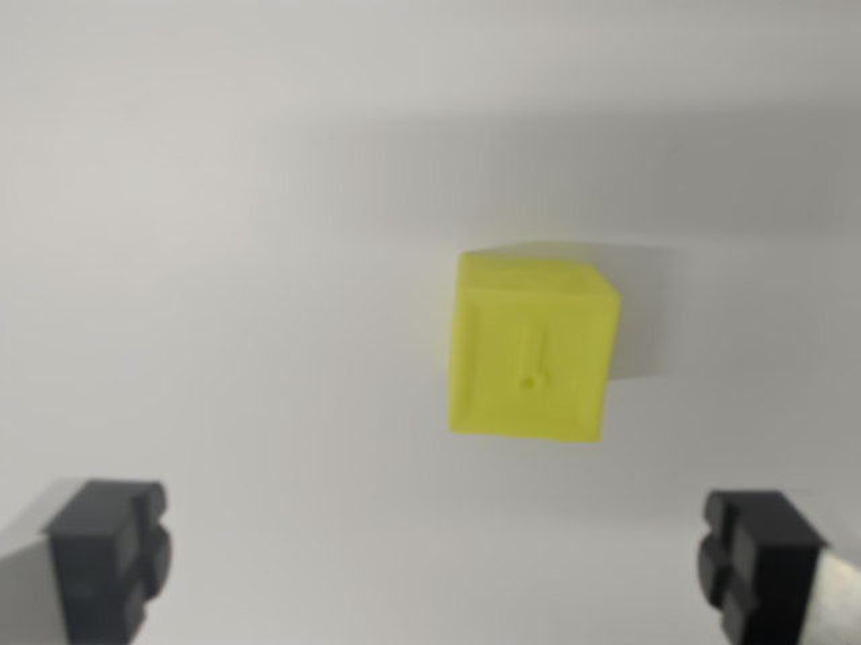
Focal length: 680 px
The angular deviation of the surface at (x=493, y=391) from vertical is 87 degrees.
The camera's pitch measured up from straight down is 17 degrees.
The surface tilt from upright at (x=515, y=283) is 3 degrees.
